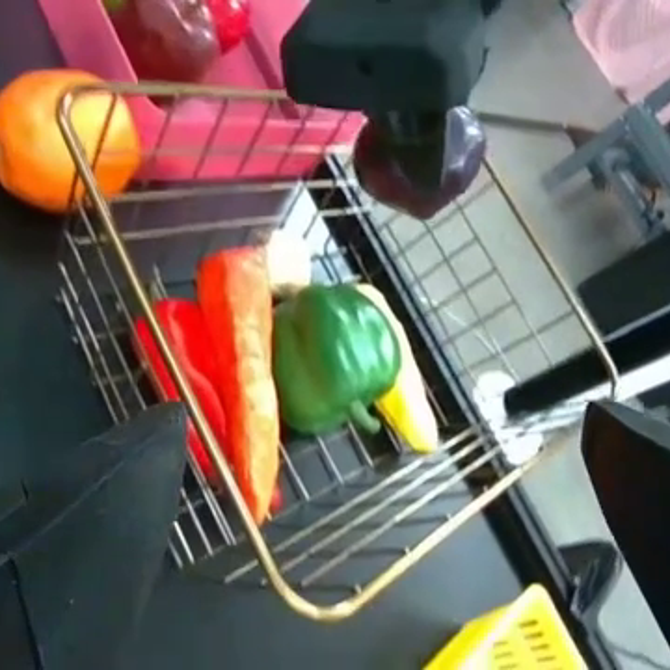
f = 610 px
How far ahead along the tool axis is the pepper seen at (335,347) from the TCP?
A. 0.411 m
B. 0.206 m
B
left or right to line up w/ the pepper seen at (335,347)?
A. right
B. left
B
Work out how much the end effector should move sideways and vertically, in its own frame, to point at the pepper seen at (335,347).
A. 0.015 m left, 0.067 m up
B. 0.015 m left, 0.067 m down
B
